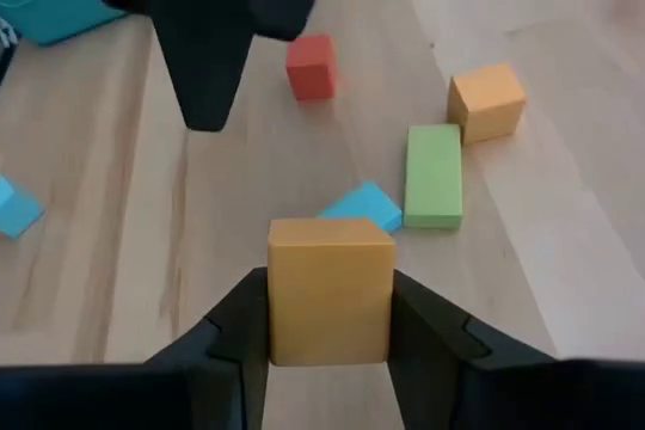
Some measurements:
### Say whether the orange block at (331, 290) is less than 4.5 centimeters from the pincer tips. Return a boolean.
true

